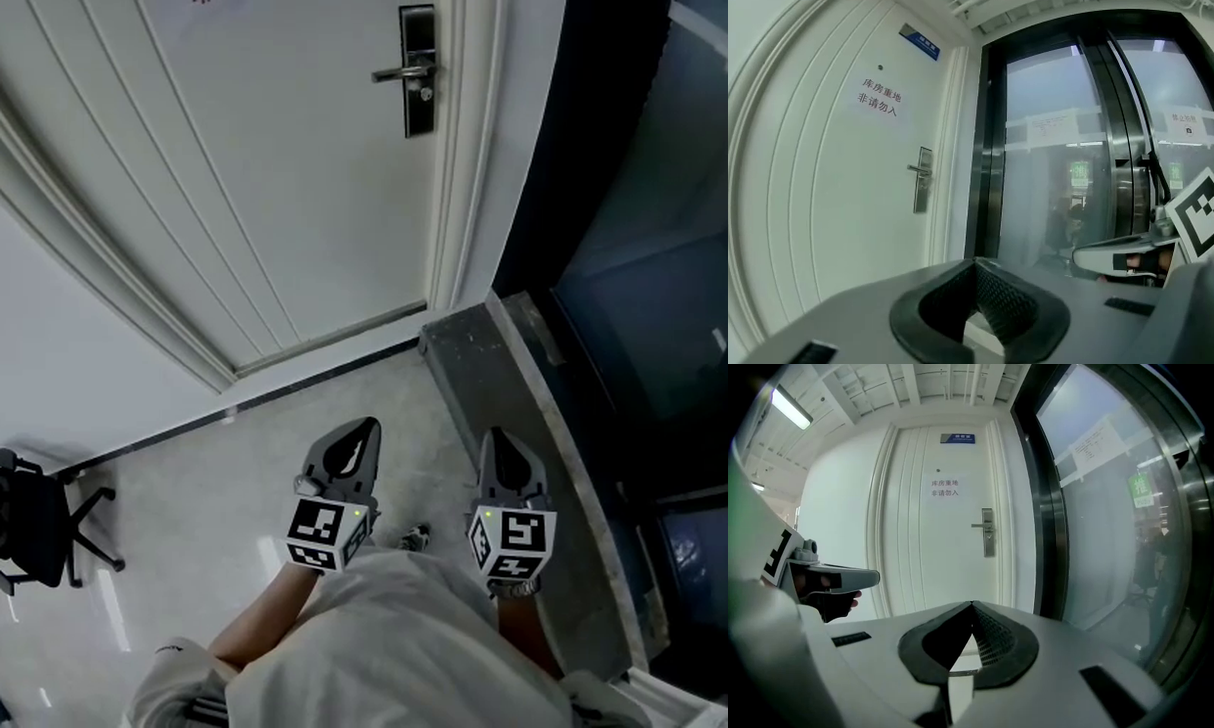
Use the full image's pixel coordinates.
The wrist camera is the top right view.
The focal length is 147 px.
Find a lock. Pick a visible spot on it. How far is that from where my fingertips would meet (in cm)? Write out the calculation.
Where the fingertips would meet: pixel (981, 256), depth ≈ 11.0 cm
Lock: pixel (923, 178), depth ≈ 71.5 cm
Ahead = object depth - fingertip depth = 71.5 - 11.0 = 60.5 cm
Right of the fingertips ≈ -24.7 cm
Down from the fingertips ≈ -10.2 cm
Straight-line distance = √(ahead² + right² + down²) = √(60.5² + (-24.7)² + (-10.2)²) = 66.1 cm
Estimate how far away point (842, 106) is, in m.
0.41
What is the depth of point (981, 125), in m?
1.00
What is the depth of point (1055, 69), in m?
0.81
